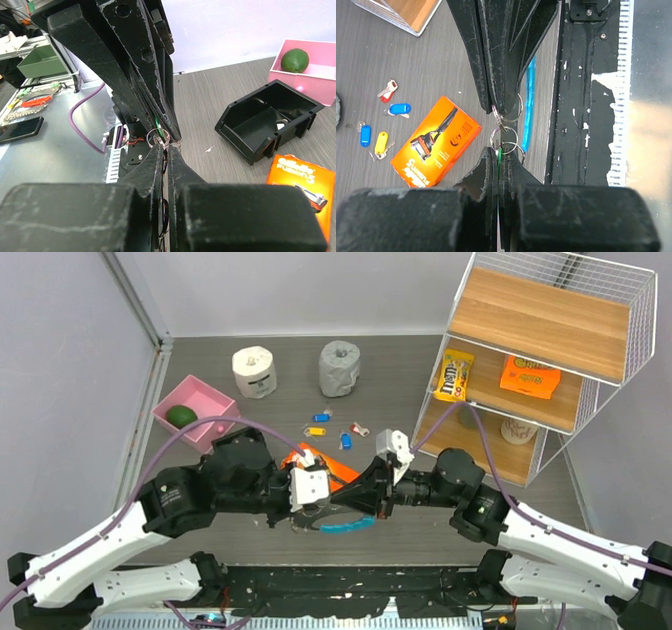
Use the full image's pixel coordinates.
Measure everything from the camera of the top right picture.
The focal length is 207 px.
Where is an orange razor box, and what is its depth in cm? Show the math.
Location: (435, 142)
Edges: (406, 182), (463, 111)
Apparent span = √((463 − 406)² + (182 − 111)²) = 91 px
Real span ≈ 17.8 cm
Distance = focal length × real span ÷ apparent span = 207 × 17.8 ÷ 91 = 40.5 cm
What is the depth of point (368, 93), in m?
0.463
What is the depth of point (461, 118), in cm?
39.9
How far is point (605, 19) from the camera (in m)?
0.395
